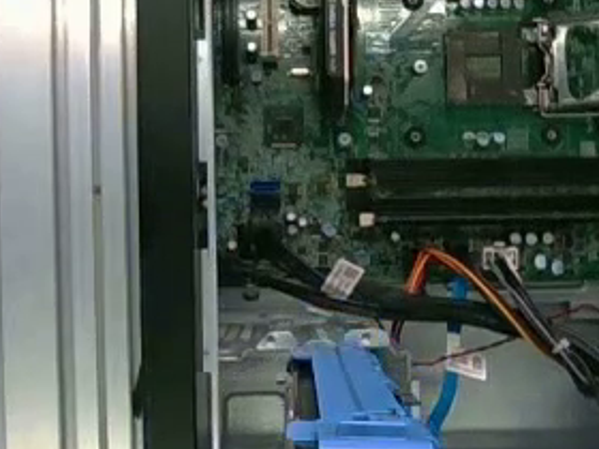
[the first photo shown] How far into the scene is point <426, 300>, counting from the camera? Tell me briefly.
Roughly 15.7in.
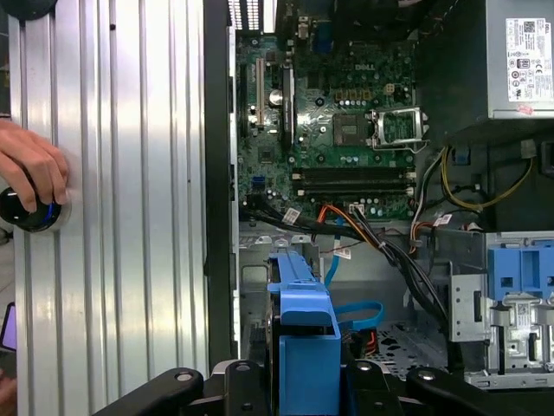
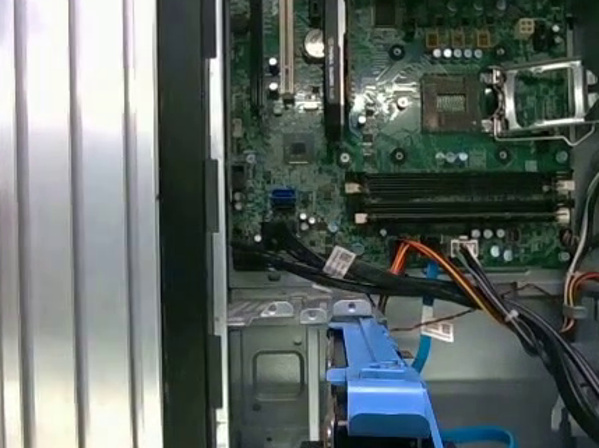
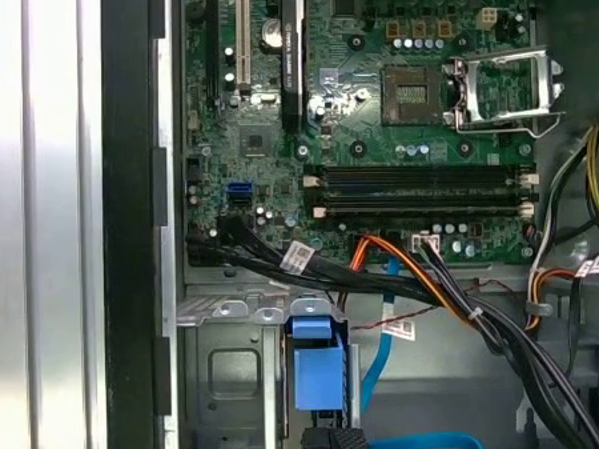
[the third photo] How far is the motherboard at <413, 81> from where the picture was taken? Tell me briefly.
Depth: 15.6in.
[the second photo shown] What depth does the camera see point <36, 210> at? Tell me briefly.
16.2in or so.
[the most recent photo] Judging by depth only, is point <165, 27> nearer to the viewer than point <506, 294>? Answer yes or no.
yes
